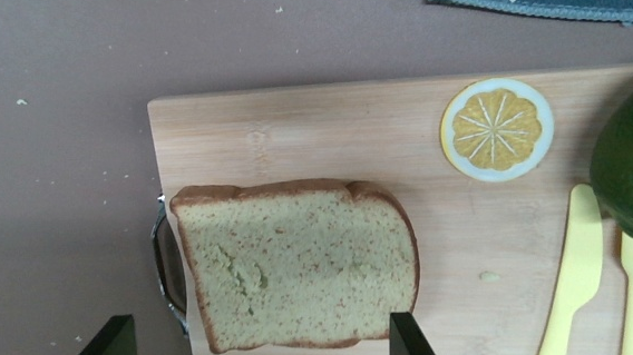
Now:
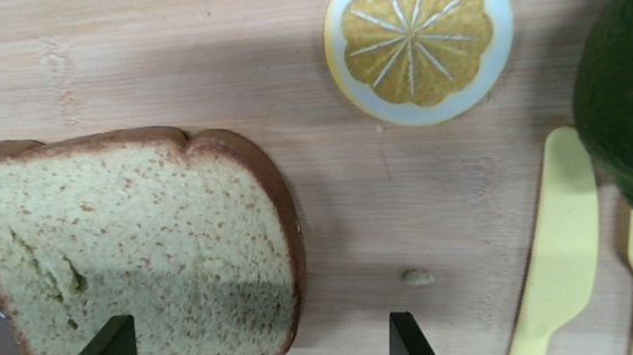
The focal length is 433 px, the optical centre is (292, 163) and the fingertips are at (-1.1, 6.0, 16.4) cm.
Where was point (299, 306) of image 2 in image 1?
[416, 294]
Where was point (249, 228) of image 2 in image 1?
[390, 244]
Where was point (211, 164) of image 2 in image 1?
[370, 204]
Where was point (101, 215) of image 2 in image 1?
[289, 236]
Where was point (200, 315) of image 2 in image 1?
[347, 302]
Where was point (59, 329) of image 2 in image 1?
[240, 315]
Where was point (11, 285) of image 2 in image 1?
[210, 284]
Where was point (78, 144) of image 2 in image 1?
[281, 190]
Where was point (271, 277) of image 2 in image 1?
[400, 275]
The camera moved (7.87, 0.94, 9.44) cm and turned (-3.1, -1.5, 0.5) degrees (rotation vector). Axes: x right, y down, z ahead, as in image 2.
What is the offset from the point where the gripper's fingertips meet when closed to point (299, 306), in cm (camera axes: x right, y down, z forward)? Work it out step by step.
In image 1: (416, 294)
Lens distortion: small
Without the rotation = (416, 294) rotated by (3.1, 1.5, -0.5) degrees = (427, 269)
Disparity in x = 427 − 299 = 128 px
Pixels from centre = 427 − 292 = 135 px
Depth = (focal length × move right − pixels from centre × move ahead) ÷ disparity = (433 × 7.87 − 135 × 9.44) ÷ 128 = (3407.71 − 1274.4) ÷ 128 = 2133.31 ÷ 128 = 16.7 cm
Right of the camera = (x − centre x) × depth ÷ focal length = (299 − 292) × 16.7 ÷ 433 = 0.3 cm
Down from the camera = (y − centre y) × depth ÷ focal length = (306 − 163) × 16.7 ÷ 433 = 5.5 cm
From the fingertips = (right, down, depth) − fingertips = (0.3, 5.5, 16.7) − (-1.1, 6.0, 16.4) = (1.4, -0.5, 0.3) cm
Between the fingers? yes
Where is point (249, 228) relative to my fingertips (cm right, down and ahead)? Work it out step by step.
In image 1: (390, 244)
Lens distortion: small
Without the rotation = (390, 244) rotated by (3.1, 1.5, -0.5) degrees = (402, 219)
Disparity in x = 402 − 249 = 153 px
Pixels from centre = 402 − 292 = 110 px
Depth = (focal length × move right − pixels from centre × move ahead) ÷ disparity = (433 × 7.87 − 110 × 9.44) ÷ 153 = (3407.71 − 1038.4) ÷ 153 = 2369.31 ÷ 153 = 15.5 cm
Right of the camera = (x − centre x) × depth ÷ focal length = (249 − 292) × 15.5 ÷ 433 = -1.5 cm
Down from the camera = (y − centre y) × depth ÷ focal length = (228 − 163) × 15.5 ÷ 433 = 2.3 cm
From the fingertips = (right, down, depth) − fingertips = (-1.5, 2.3, 15.5) − (-1.1, 6.0, 16.4) = (-0.4, -3.7, -0.9) cm
Between the fingers? no
